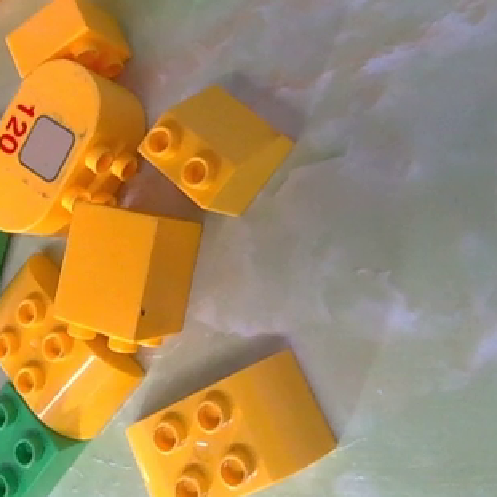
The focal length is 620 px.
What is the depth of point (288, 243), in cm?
20.4
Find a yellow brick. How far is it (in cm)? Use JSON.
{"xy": [235, 438], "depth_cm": 18.0}
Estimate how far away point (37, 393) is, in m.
0.210
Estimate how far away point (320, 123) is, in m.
0.206
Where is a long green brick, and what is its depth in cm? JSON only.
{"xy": [8, 464], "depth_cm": 21.0}
